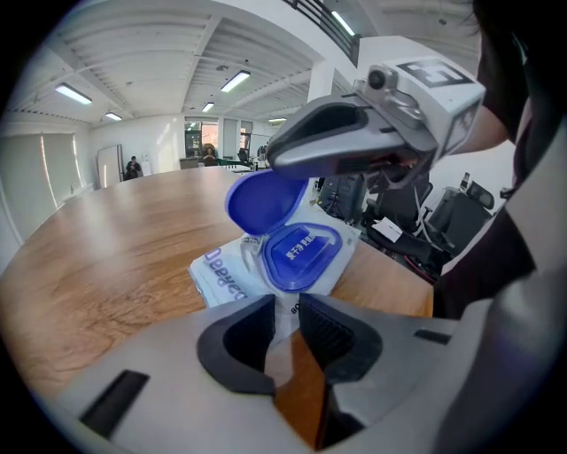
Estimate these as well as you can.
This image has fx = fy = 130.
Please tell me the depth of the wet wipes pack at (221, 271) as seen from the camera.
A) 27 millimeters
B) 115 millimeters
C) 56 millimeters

B

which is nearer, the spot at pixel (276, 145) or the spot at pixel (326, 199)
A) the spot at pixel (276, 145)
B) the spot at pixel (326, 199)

A

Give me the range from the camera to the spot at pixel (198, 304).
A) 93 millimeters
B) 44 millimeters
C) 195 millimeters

A

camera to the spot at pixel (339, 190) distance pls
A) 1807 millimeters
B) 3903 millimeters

A

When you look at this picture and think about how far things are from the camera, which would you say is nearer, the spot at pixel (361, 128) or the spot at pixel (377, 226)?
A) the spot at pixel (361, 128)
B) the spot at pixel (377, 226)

A

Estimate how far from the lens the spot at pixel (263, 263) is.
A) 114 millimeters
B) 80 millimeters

A

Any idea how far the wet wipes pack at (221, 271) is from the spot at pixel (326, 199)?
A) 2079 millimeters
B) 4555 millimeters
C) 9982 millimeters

A

